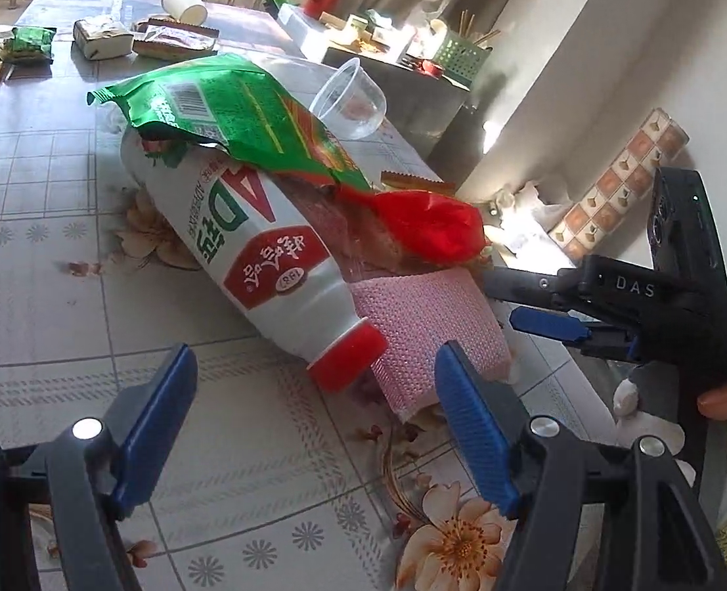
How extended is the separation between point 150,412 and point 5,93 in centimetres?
34.9

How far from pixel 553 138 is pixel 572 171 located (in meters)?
0.270

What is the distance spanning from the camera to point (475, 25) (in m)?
1.177

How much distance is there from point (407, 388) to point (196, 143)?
17.1 centimetres

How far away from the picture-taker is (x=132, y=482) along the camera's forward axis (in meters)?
0.066

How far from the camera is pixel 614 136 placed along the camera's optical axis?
4.621 ft

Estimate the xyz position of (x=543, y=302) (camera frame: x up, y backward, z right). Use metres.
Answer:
(-0.006, -0.196, 0.094)

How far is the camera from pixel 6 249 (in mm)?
158

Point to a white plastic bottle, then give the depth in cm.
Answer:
(249,250), 17.9 cm

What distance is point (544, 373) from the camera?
0.308 m

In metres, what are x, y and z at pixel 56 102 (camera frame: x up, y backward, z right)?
(0.157, -0.237, -0.257)

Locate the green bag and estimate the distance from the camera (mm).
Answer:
[236,111], 206 mm

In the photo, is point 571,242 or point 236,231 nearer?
point 236,231

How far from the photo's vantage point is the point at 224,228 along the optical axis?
0.181 metres

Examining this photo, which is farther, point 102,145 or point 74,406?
point 102,145

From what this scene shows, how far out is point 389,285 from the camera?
9.73 inches

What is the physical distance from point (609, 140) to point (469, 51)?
832 millimetres

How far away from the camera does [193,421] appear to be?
6.69 inches

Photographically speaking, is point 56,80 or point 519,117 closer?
point 56,80
